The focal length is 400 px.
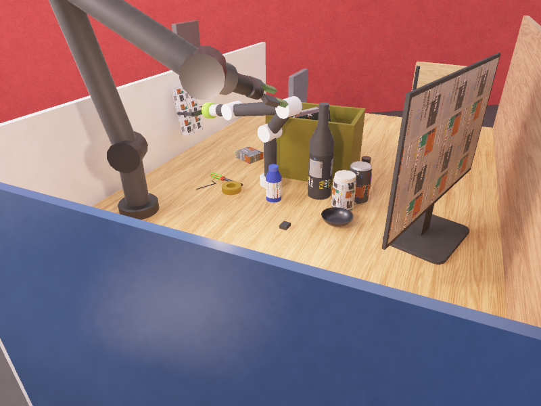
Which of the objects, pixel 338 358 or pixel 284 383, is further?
pixel 284 383

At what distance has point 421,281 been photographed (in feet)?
3.109

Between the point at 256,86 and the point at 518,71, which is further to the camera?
the point at 518,71

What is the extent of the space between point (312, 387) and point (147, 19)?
0.774 m

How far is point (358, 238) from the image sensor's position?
3.619 feet

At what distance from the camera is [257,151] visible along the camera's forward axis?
5.169 ft

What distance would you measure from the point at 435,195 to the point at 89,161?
3.322 feet

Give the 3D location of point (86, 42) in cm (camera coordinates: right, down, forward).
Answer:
(-44.7, -39.0, 97.5)

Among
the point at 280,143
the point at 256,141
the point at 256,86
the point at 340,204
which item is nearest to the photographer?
the point at 256,86

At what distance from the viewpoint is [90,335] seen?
856mm

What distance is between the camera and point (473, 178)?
142.2 centimetres

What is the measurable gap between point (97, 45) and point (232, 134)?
2.888ft

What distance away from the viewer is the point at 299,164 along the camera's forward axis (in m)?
1.390

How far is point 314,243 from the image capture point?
1.086 m

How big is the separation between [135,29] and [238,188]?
23.98 inches

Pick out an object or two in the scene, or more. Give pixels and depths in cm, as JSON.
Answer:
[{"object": "bowl", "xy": [337, 216], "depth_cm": 119.3}, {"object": "box", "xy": [186, 106], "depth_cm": 153.9}, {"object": "monitor", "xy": [436, 159], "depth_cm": 94.4}, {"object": "bottle", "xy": [273, 184], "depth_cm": 125.0}]

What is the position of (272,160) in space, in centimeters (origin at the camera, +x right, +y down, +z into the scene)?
(0.8, -14.0, 132.8)

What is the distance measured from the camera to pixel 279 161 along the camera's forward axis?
141.4 cm
